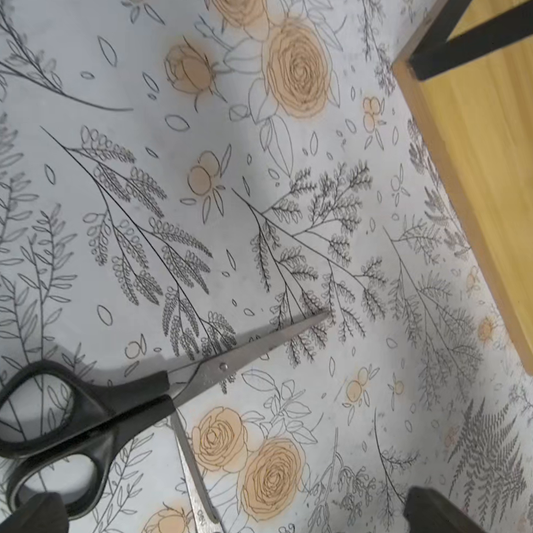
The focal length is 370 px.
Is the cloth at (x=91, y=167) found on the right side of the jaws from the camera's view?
Nope

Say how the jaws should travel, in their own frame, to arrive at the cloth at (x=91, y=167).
4.6 cm left, 6.8 cm up, 6.9 cm forward

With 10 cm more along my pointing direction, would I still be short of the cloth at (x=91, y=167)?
Nope

